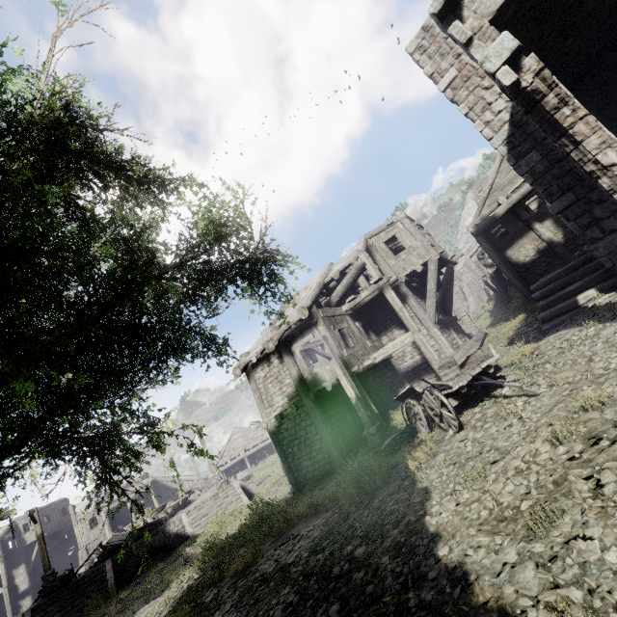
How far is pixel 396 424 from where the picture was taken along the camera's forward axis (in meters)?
12.4

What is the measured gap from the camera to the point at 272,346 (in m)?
13.5

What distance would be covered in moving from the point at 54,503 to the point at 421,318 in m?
48.3

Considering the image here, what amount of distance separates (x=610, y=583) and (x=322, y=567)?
4431mm

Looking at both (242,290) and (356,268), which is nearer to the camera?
(242,290)

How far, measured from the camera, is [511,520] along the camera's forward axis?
360cm

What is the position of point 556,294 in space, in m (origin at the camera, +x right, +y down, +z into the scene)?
(8.57, -0.48, 10.65)

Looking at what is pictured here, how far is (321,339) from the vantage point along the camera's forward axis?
37.5ft

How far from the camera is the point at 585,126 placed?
5.20m

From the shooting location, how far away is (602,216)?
8758 mm

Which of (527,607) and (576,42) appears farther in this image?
(576,42)

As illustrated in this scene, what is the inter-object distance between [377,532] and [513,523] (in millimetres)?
2605

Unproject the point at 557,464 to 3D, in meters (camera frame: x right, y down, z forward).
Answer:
(3.20, 2.00, 3.96)

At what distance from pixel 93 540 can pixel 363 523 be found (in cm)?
3906

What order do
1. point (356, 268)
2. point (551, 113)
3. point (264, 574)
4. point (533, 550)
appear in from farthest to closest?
point (356, 268) > point (264, 574) > point (551, 113) > point (533, 550)

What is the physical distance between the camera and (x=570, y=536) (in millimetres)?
2932

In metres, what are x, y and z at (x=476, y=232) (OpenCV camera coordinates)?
(10.32, -4.64, 18.92)

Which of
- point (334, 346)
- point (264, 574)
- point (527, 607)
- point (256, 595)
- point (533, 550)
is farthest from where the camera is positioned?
point (334, 346)

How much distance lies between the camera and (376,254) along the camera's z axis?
16328 mm

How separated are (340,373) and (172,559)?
1567 centimetres

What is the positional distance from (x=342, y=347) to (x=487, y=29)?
10.4 meters

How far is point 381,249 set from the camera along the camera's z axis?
16406mm

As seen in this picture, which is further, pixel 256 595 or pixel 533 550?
pixel 256 595
